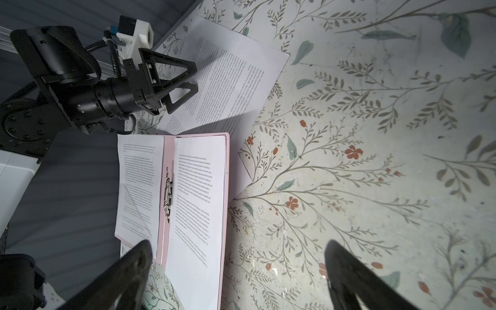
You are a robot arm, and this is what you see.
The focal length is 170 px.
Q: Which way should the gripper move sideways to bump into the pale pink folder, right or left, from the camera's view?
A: left
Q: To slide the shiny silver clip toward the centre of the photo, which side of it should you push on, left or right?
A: left
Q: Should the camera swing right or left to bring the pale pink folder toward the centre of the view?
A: left
